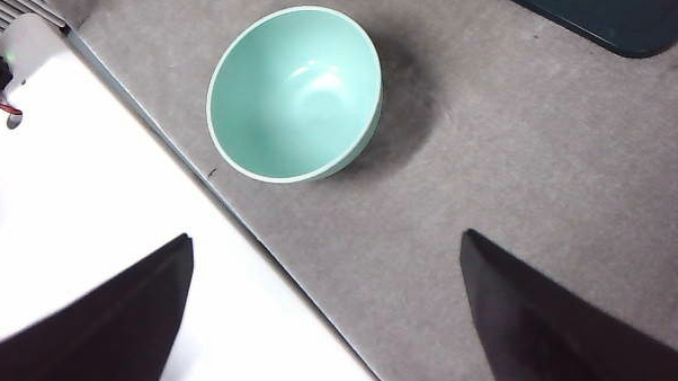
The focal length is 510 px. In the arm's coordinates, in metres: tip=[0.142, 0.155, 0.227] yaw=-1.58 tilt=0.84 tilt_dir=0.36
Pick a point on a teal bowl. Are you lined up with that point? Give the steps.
Teal bowl: at (295, 94)
Spot straight below the gripper: (456, 302)
Offset right in the picture ≈ -0.102 m
Offset up in the picture ≈ 0.148 m
Picture right, in the arm's axes = (cos(yaw), sin(yaw)) = (cos(-1.58), sin(-1.58)) = (-0.009, -1.000)
Picture up, in the arm's axes = (-sin(yaw), cos(yaw)) = (1.000, -0.009)
Move = offset right × picture right + offset up × picture up = -0.102 × (-0.009, -1.000) + 0.148 × (1.000, -0.009) = (0.149, 0.101) m
Goal = tip + move = (0.142, 0.155) + (0.149, 0.101) = (0.291, 0.256) m
Length of the move = √(0.149² + 0.101²) = 0.180 m
Lined up (within 0.02 m)? 0.180 ≥ 0.02, so no
